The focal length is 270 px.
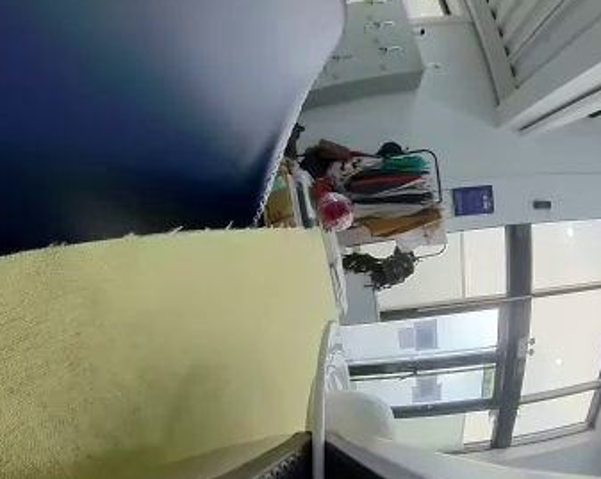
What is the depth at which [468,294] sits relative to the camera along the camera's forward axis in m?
3.00

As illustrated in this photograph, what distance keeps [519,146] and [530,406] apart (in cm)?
366.8

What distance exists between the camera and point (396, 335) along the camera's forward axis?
3232 millimetres

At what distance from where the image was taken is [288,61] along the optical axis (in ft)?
0.55

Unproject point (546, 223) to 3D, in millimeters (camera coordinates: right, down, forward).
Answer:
(2982, -354, 2656)

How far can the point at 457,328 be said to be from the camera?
303.7cm

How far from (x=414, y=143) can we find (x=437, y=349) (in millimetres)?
2570

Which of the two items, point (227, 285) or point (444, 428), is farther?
point (444, 428)

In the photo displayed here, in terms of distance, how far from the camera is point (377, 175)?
237.0 centimetres

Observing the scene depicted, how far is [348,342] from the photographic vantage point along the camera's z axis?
3387 mm

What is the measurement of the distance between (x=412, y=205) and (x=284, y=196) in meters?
1.22

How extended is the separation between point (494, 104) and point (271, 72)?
345.6 cm

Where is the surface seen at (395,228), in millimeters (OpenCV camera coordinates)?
(827, -112, 2326)

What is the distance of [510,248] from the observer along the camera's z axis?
9.156 ft

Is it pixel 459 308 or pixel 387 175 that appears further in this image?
pixel 459 308

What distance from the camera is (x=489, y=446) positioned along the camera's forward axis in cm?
287.9

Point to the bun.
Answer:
[364, 417]
